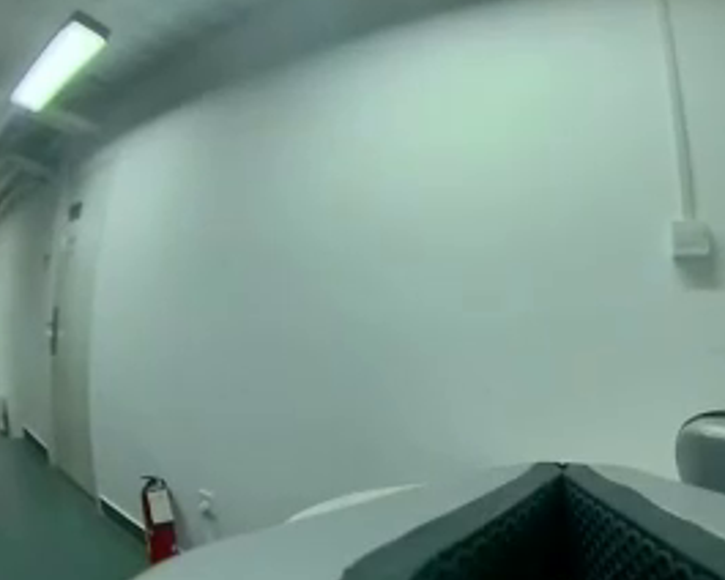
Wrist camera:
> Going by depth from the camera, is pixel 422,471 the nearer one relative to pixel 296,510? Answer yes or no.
Yes.
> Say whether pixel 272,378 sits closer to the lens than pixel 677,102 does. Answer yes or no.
No.
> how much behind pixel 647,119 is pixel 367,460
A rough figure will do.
From the viewpoint, pixel 367,460 is farther than pixel 647,119 by approximately 0.43 m.
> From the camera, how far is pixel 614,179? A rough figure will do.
Seen from the camera, pixel 614,179 lies at a depth of 0.87 m.
